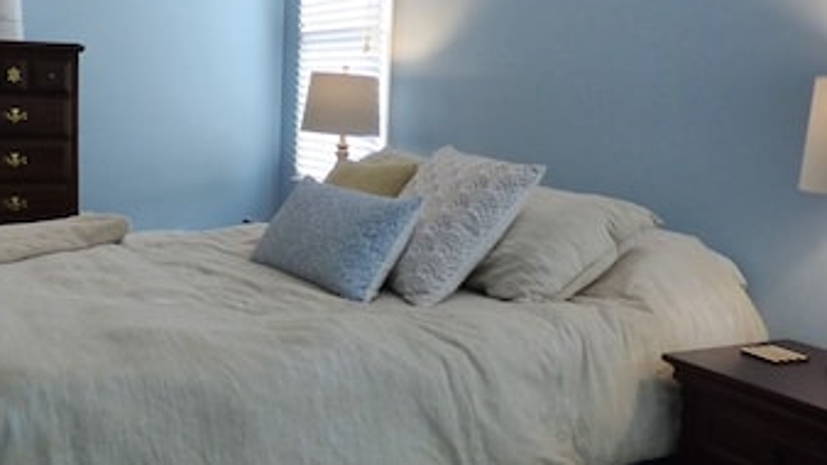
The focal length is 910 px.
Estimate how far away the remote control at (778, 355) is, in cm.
213.5
